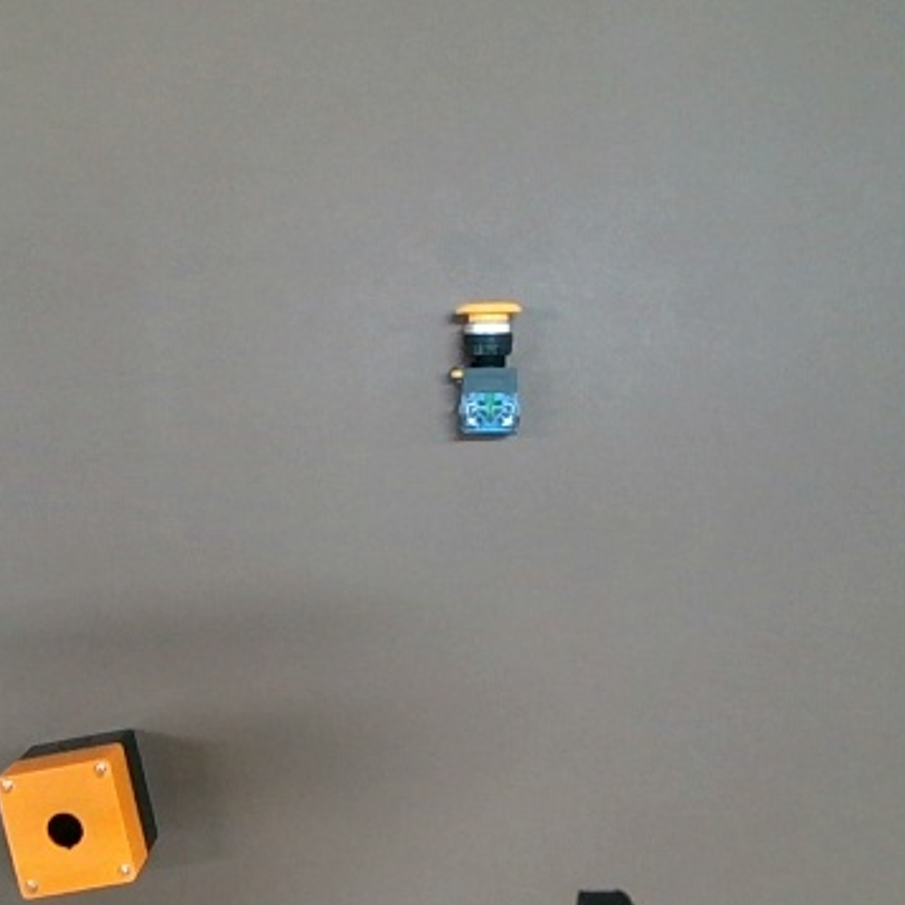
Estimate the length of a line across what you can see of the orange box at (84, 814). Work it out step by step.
True size ≈ 8.3 cm
Endpoints: (7, 828), (147, 803)
Apparent size = √((147 - 7)² + (828 - 803)²) = 142 px
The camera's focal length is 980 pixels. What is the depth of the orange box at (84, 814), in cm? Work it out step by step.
Distance = focal length · true size / apparent size = 980 · 8.3 / 142 = 57.3 cm
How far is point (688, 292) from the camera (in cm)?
59.0
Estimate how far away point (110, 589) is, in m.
0.624
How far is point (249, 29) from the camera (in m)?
0.578
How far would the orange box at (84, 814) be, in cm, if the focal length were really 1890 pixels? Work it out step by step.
Distance = focal length · true size / apparent size = 1890 · 8.3 / 142 = 110.5 cm
